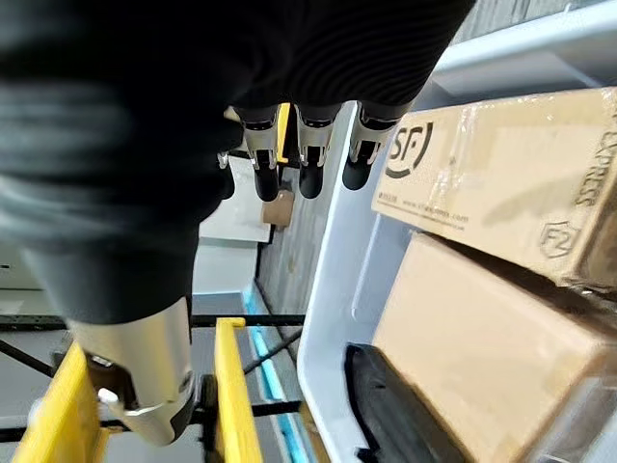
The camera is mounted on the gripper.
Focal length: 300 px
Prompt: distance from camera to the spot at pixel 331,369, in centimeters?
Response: Approx. 55.2 centimeters.

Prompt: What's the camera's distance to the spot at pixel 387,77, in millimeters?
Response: Approx. 82 millimeters.

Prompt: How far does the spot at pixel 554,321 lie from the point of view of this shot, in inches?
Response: Approx. 9.5 inches.

